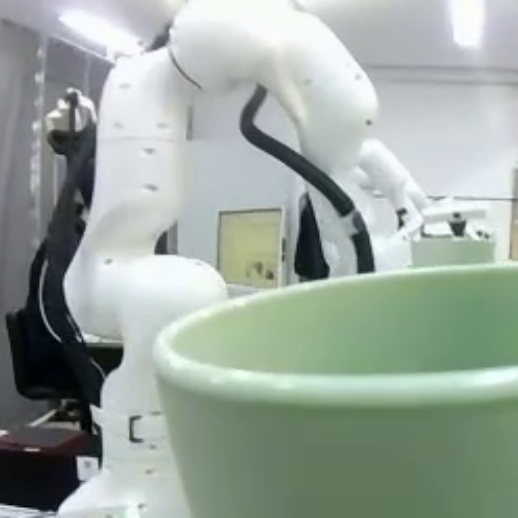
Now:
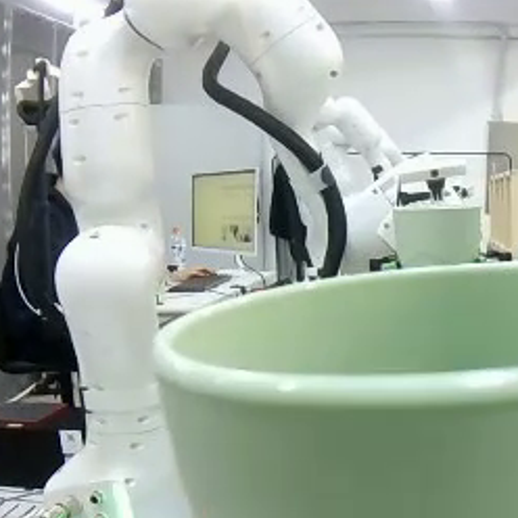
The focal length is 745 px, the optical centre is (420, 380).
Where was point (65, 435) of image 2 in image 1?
[82, 461]
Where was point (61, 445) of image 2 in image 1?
[77, 471]
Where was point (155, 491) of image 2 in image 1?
out of view
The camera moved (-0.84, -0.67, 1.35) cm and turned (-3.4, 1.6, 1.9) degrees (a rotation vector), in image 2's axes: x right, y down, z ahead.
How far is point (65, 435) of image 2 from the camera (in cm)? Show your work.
Same point in image 1: (82, 461)
Lens distortion: too large to triangulate
Depth by eye ≈ 224.8 cm
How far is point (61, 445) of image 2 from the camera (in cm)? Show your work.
Same point in image 1: (77, 471)
Lens distortion: too large to triangulate
Depth by eye ≈ 225.2 cm
